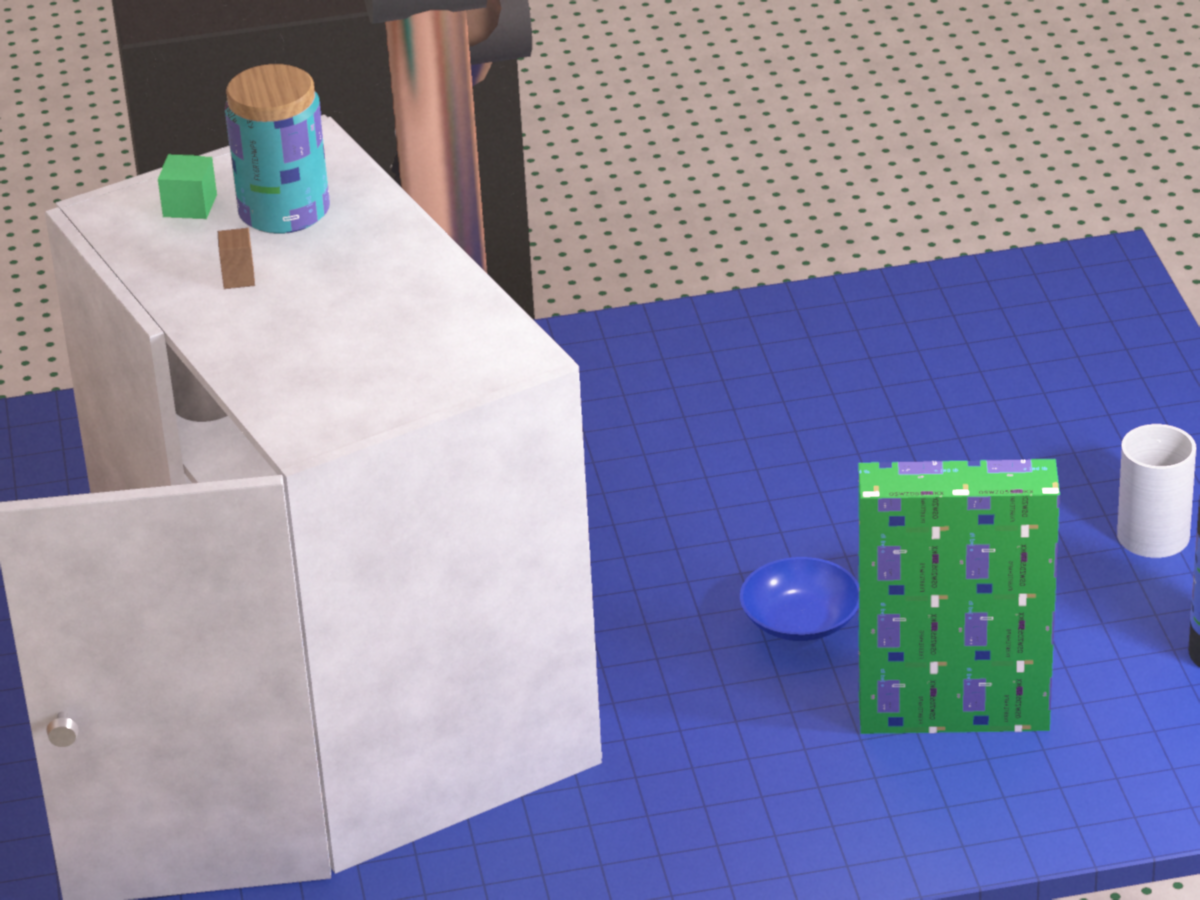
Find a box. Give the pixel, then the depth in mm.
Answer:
[956, 595], 3328 mm

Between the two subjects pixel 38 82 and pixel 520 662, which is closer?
pixel 520 662

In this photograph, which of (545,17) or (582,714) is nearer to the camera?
(582,714)

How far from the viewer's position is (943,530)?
3283 millimetres

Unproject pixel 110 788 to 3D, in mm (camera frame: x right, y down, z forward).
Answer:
(-436, 302, 3213)

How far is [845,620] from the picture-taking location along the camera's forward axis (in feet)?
11.555

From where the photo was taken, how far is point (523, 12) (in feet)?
11.733

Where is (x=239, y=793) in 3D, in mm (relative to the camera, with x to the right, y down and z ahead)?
(-323, 308, 3232)

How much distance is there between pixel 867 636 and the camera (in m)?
3.361

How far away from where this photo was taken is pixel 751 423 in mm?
3837

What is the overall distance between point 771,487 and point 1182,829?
643 mm

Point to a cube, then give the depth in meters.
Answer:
(187, 186), 3.341 meters

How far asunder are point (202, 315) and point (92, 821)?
18.29 inches

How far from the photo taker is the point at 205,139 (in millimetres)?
4832

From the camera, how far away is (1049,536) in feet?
10.772

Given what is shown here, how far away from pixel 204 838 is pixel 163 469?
0.341 metres

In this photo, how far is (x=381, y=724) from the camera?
3.245 meters

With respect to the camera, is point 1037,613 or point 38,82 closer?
point 1037,613

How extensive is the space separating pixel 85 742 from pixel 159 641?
132mm
